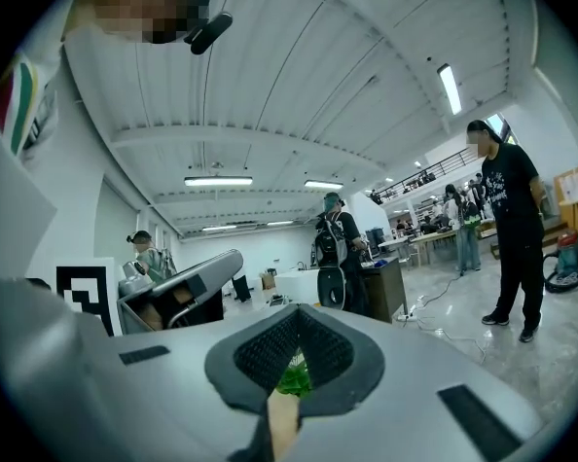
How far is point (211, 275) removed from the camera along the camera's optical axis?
137mm

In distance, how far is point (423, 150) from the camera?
8.012 ft

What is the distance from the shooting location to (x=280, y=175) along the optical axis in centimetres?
333.3

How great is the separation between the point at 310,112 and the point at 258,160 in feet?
4.28

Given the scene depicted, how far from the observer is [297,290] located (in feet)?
11.32

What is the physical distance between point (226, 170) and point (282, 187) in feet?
5.39

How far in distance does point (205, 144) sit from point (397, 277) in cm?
316.1

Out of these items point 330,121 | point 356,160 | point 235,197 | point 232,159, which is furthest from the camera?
point 235,197

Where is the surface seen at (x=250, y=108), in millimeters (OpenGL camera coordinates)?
(-506, 1548, -1531)

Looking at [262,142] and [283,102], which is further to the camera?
[262,142]

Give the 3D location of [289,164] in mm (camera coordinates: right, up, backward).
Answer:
(0, 1400, -2962)

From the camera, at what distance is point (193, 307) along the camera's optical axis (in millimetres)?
116

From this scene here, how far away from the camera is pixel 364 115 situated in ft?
6.00

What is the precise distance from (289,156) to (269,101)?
123.5 cm

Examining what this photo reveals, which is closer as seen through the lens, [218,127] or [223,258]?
[223,258]

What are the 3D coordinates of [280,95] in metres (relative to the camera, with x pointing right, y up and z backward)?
(-0.124, 1.646, -1.425)

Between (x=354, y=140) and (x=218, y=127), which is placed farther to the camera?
(x=354, y=140)

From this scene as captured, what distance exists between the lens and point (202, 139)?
160.8cm

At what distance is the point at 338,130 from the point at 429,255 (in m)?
3.73

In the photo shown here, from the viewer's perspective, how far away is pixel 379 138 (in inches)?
95.20

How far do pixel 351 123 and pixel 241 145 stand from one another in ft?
6.05

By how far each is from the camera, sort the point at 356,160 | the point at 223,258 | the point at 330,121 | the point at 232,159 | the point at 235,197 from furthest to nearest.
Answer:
the point at 235,197
the point at 356,160
the point at 232,159
the point at 330,121
the point at 223,258

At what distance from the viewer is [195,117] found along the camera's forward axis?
1421mm
